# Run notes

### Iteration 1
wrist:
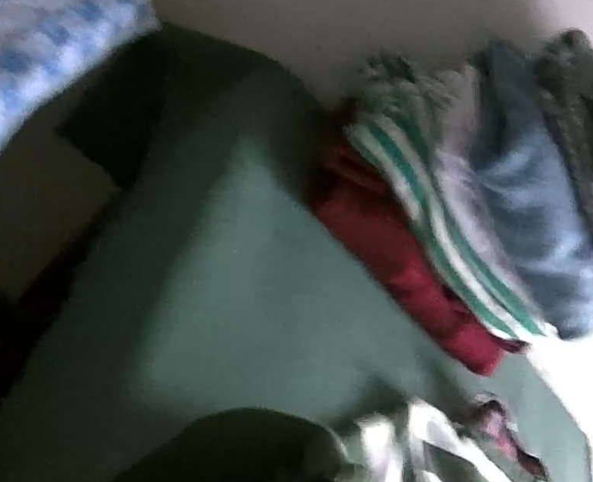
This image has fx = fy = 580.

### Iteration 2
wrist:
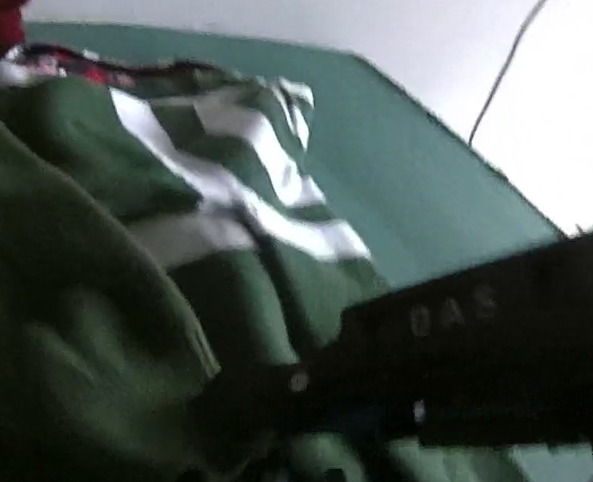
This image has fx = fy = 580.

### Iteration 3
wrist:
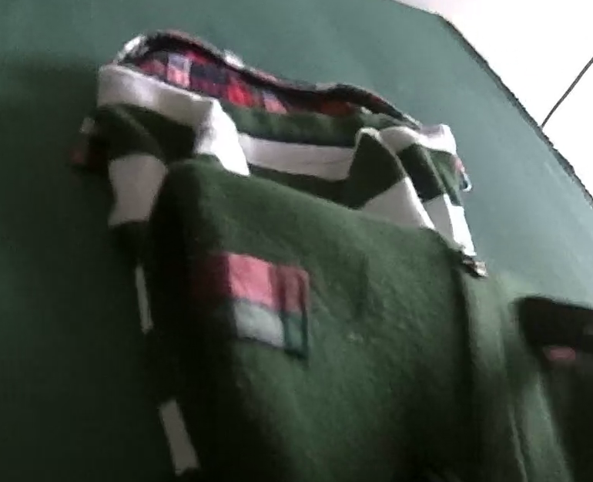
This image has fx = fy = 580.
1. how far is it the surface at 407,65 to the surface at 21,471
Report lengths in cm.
47.9 centimetres
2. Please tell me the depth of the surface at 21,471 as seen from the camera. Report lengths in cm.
15.7 centimetres
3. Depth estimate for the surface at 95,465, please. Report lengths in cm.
16.9 centimetres
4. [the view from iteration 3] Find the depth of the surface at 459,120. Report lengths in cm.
49.1 centimetres
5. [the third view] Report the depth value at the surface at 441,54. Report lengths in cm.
59.4 centimetres
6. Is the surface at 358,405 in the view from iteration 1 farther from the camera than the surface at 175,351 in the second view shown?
yes
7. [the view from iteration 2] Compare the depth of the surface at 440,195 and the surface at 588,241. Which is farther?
the surface at 440,195
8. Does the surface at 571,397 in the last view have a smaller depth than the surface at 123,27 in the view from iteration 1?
yes
